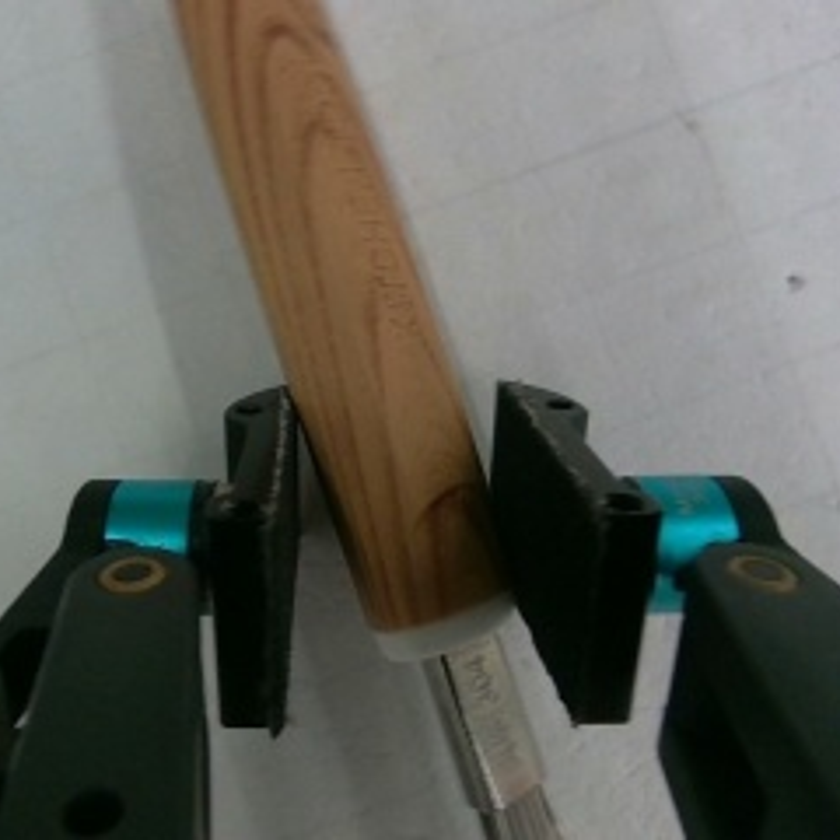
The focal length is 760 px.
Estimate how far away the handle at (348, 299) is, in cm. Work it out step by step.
Physical size: about 1.9 cm
Edge pixels: (272, 325), (421, 275)
Size in pixels = sqrt((421 - 272)^2 + (325 - 275)^2) = 157 px
Depth = focal length * physical size / size in pixels = 760 * 1.9 / 157 = 9.2 cm
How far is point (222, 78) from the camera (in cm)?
9.2
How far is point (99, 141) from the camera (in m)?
0.109
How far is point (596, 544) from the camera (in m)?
0.065
